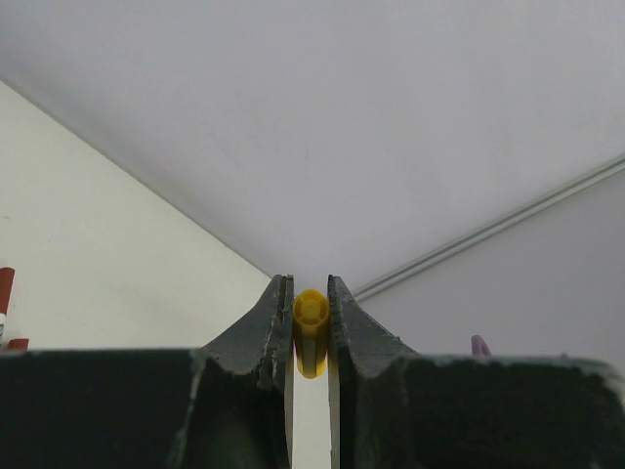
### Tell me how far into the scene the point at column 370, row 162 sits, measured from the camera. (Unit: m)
Around 0.686 m.

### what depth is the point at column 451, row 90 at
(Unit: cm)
It's 61.2 cm away.

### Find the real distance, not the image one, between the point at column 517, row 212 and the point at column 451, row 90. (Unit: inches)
Somewhere around 17.3 in.

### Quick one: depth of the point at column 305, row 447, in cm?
Its depth is about 59.8 cm.

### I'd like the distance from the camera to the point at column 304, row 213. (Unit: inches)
It's 29.1 in away.

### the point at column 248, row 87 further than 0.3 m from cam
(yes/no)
yes

